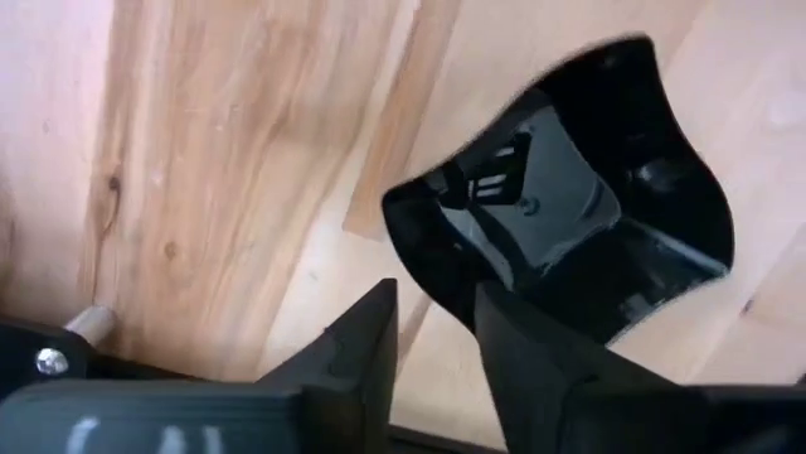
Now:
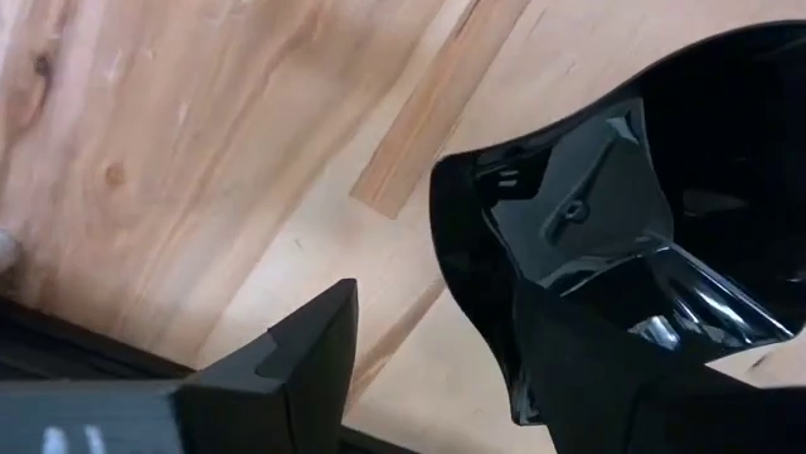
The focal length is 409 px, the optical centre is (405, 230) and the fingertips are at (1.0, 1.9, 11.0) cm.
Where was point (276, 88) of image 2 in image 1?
[271, 163]
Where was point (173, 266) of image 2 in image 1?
[223, 310]
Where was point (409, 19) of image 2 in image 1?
[355, 92]
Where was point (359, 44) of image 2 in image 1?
[323, 118]
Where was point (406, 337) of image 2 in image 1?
[413, 341]
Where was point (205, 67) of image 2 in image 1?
[219, 160]
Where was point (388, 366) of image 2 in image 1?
[405, 367]
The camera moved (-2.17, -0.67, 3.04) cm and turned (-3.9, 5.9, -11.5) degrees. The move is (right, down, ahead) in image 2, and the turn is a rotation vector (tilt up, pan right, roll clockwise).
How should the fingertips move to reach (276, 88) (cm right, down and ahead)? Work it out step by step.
In image 1: (271, 163)
Lens distortion: small
Without the rotation = (271, 163) rotated by (3.9, -5.9, 11.5) degrees = (240, 100)
Parallax in x = 240 − 276 = -36 px
Pixels from centre = 240 − 405 = -165 px
Depth = (focal length × move right − pixels from centre × move ahead) ÷ parallax = (409 × (-2.17) − (-165) × 3.04) ÷ (-36) = (-887.53 − (-501.6)) ÷ (-36) = -385.93 ÷ (-36) = 10.7 cm
Right of the camera = (x − centre x) × depth ÷ focal length = (276 − 405) × 10.7 ÷ 409 = -3.4 cm
Down from the camera = (y − centre y) × depth ÷ focal length = (88 − 230) × 10.7 ÷ 409 = -3.7 cm
Offset = (right, down, depth) − fingertips = (-3.4, -3.7, 10.7) − (1.0, 1.9, 11.0) = (-4.4, -5.6, -0.3) cm
Would closing now pinch that exact spot? no
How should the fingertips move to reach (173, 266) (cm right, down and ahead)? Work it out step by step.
In image 1: (223, 310)
Lens distortion: small
Without the rotation = (223, 310) rotated by (3.9, -5.9, 11.5) degrees = (162, 241)
Parallax in y = 241 − 266 = -25 px
Pixels from centre = 241 − 230 = 11 px
Depth = (focal length × move down − pixels from centre × move ahead) ÷ parallax = (409 × (-0.67) − 11 × 3.04) ÷ (-25) = (-274.03 − 33.44) ÷ (-25) = -307.47 ÷ (-25) = 12.3 cm
Right of the camera = (x − centre x) × depth ÷ focal length = (173 − 405) × 12.3 ÷ 409 = -7.0 cm
Down from the camera = (y − centre y) × depth ÷ focal length = (266 − 230) × 12.3 ÷ 409 = 1.1 cm
Offset = (right, down, depth) − fingertips = (-7.0, 1.1, 12.3) − (1.0, 1.9, 11.0) = (-8.0, -0.8, 1.3) cm
Would closing now pinch that exact spot? no
